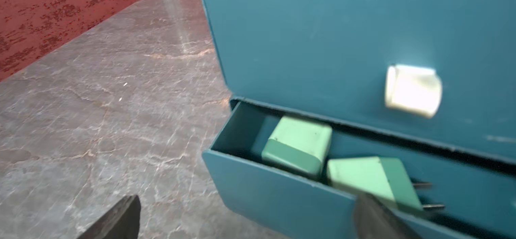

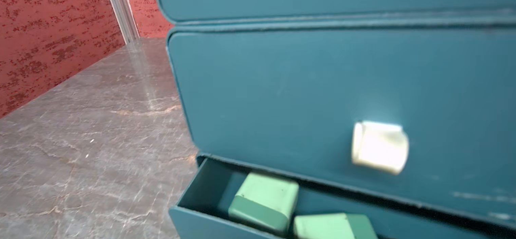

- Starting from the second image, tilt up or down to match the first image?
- down
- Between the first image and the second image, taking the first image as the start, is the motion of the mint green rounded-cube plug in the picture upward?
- no
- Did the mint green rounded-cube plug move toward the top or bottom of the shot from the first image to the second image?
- bottom
